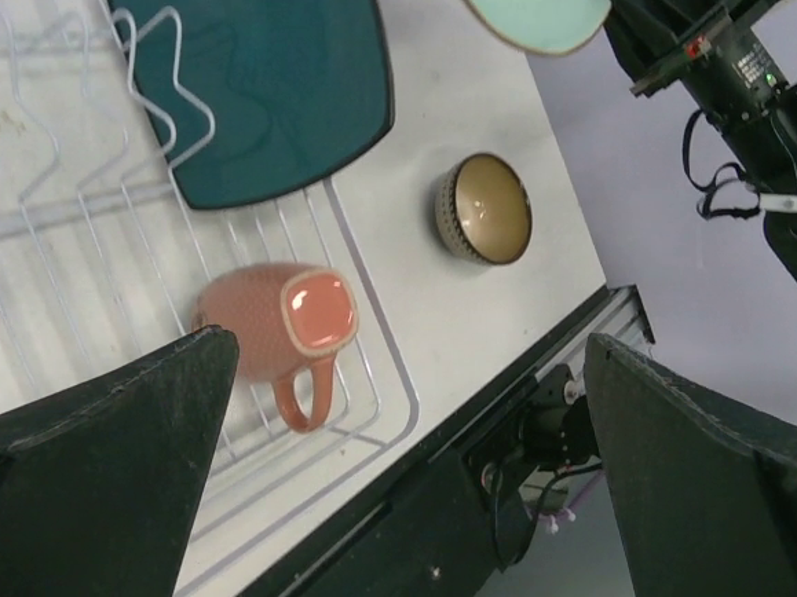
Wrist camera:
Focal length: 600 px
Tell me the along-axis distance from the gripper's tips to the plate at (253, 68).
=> About 24 centimeters, forward only.
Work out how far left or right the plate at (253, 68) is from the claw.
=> Probably 10 centimeters to the left.
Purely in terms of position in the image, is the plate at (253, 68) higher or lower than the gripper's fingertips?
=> The plate at (253, 68) is higher in the image.
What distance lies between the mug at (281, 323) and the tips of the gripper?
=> 20 centimeters in a straight line.
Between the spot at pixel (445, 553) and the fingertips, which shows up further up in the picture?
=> In the picture, the fingertips appear further up.
